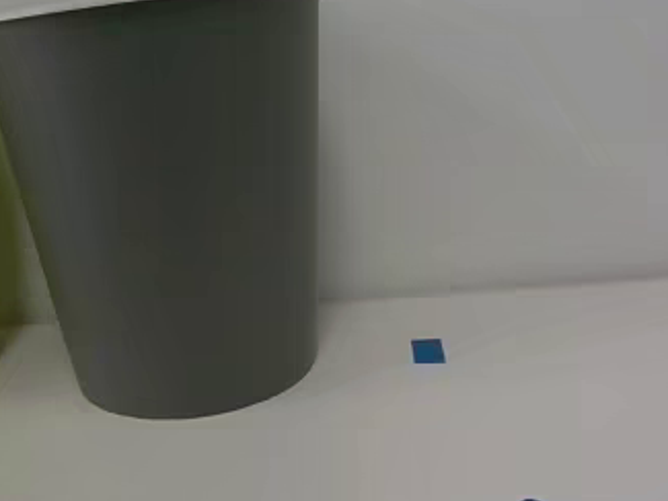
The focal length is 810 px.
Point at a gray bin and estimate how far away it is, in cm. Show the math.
Pixel: (169, 189)
Edge pixels: (144, 2), (203, 413)
Size in the image = √((203 − 144)² + (413 − 2)²) = 415 px
True size ≈ 22.3 cm
Distance = focal length × true size ÷ size in the image = 810 × 22.3 ÷ 415 = 43.5 cm
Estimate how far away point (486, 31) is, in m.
0.536
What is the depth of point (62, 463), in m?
0.434
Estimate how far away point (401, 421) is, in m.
0.431
